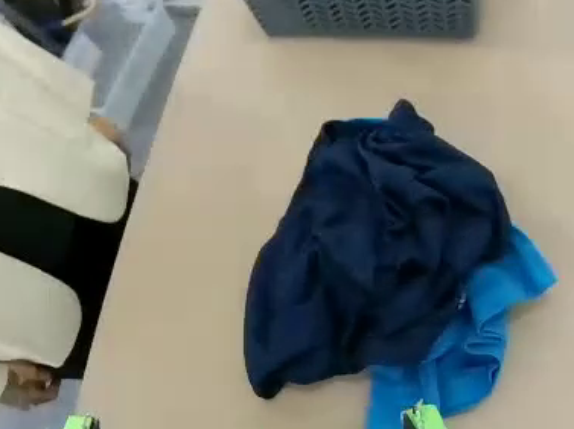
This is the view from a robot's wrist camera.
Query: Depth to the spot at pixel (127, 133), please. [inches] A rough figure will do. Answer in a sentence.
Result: The spot at pixel (127, 133) has a depth from the camera of 74 in.
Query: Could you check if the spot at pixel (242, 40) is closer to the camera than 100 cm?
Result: Yes.
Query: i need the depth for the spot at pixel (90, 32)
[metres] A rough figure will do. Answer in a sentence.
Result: From the lens, the spot at pixel (90, 32) is about 1.99 m away.
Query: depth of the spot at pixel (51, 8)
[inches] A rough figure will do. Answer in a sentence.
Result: The distance between the lens and the spot at pixel (51, 8) is 83 in.
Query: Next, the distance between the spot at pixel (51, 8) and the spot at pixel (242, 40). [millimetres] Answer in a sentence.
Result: The distance separating the spot at pixel (51, 8) and the spot at pixel (242, 40) is roughly 1802 mm.
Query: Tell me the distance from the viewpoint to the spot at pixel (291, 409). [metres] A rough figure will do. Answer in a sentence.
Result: Looking through the camera, the spot at pixel (291, 409) is about 0.52 m away.
